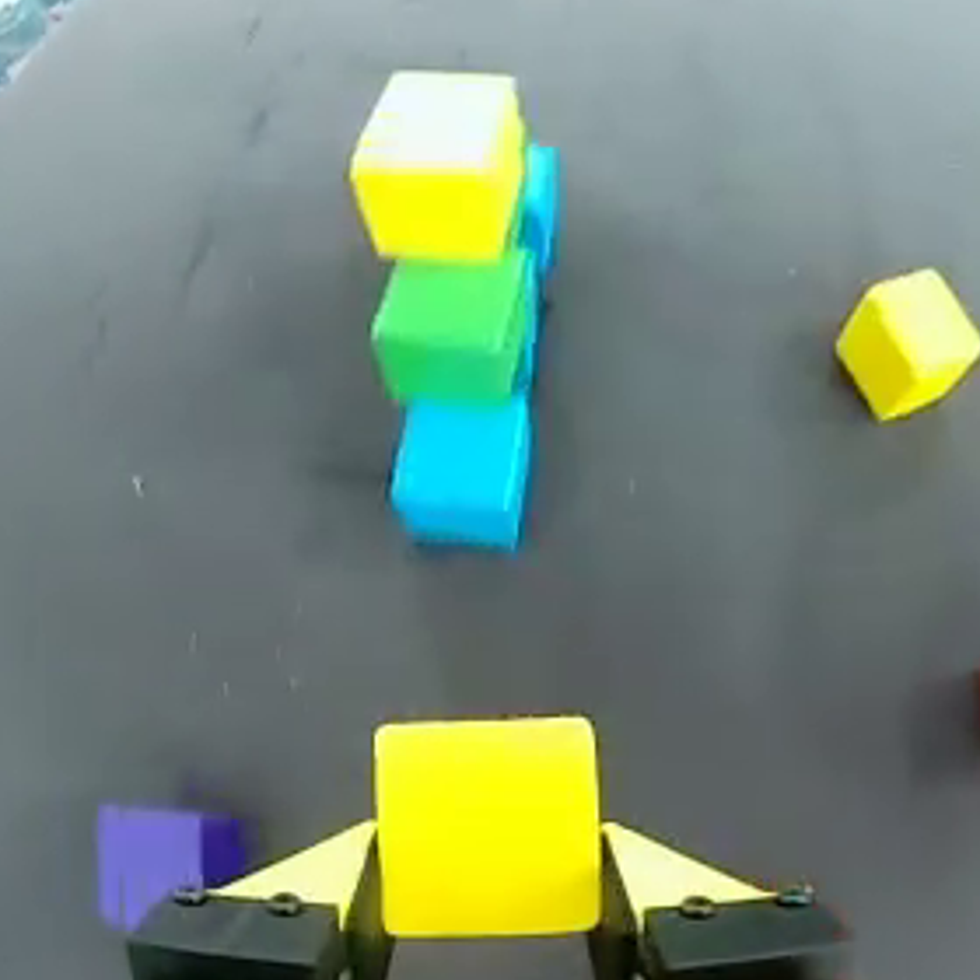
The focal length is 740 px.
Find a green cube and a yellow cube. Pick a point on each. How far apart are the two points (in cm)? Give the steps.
Green cube: at (449, 327), depth ≈ 15.7 cm
Yellow cube: at (491, 810), depth ≈ 10.4 cm
Difference in the image plane ≈ 8.8 cm
Depth difference = 15.7 - 10.4 = 5.3 cm
Distance = sqrt(difference in the image plane^2 + depth difference^2) = sqrt(8.8^2 + 5.3^2) = 10.3 cm
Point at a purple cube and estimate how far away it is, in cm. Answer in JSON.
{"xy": [155, 852], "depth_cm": 15.5}
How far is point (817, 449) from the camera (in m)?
0.206
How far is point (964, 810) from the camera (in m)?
0.171
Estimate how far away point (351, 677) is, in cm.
19.6
